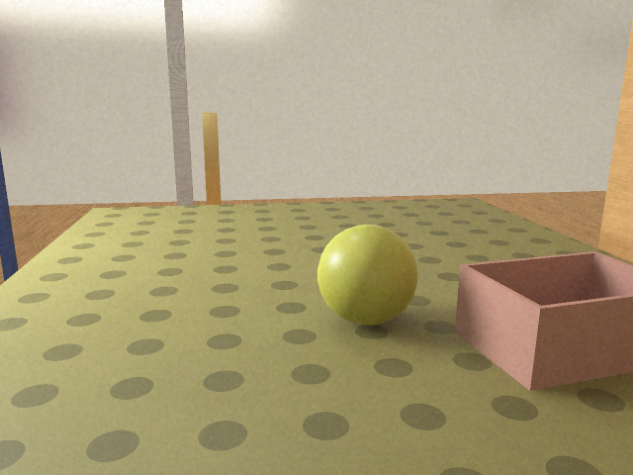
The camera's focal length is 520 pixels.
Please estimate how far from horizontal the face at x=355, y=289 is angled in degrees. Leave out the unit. 89
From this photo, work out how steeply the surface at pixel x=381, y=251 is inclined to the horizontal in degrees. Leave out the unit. 47
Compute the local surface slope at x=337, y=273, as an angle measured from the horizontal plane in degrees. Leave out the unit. 76
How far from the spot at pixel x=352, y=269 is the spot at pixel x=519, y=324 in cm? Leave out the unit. 9.9
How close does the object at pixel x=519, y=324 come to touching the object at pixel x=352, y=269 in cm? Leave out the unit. 2.6
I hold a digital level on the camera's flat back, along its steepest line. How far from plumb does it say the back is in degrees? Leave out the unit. 15
